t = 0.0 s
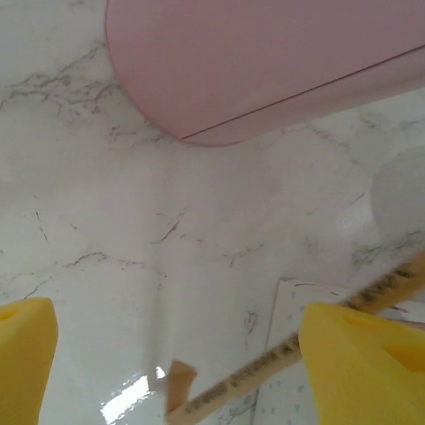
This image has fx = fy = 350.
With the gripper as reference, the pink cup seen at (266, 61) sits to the right.
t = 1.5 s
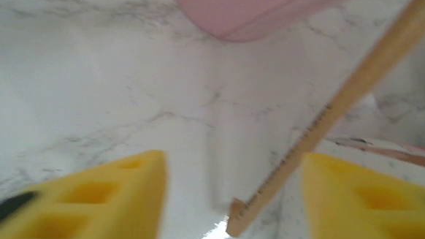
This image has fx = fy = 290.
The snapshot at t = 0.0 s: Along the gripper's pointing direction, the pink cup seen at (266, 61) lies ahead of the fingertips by 27 mm.
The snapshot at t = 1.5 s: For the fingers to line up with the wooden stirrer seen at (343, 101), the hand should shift 40 mm right.
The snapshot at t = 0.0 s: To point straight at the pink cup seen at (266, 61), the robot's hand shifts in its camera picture up.
